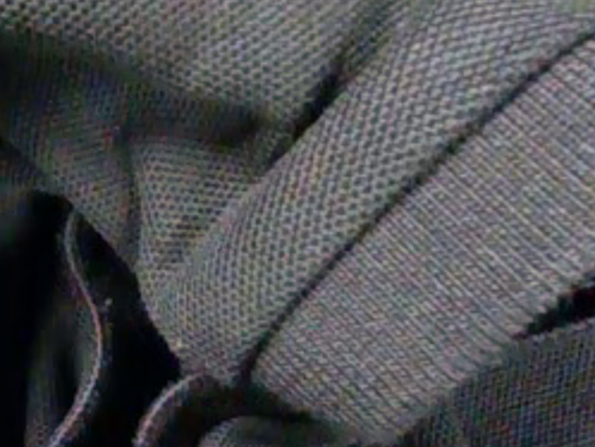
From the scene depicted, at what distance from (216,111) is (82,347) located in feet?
0.133

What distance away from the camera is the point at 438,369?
0.072 m

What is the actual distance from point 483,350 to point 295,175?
0.022 metres

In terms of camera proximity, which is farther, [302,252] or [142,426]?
[142,426]

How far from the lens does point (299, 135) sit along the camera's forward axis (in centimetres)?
7.7

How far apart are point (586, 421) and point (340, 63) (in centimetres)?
7.5

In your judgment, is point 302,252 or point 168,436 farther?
point 168,436

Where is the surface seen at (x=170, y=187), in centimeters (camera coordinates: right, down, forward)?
(-1.3, -0.4, 8.1)

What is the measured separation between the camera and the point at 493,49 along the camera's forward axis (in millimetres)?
72

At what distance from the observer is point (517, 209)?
71 millimetres

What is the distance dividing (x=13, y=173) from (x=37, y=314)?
2.1 cm

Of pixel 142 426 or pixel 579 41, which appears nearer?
pixel 579 41

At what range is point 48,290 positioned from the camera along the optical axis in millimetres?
101

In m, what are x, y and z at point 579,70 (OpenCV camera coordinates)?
(0.023, -0.013, 0.071)

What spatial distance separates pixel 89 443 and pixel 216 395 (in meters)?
0.018

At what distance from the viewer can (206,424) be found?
4.08 inches

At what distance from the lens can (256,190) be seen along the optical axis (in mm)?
77

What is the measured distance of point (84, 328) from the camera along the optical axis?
0.321 feet

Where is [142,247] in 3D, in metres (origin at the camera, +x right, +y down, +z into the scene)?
(-0.017, 0.003, 0.085)

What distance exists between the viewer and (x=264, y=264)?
76mm
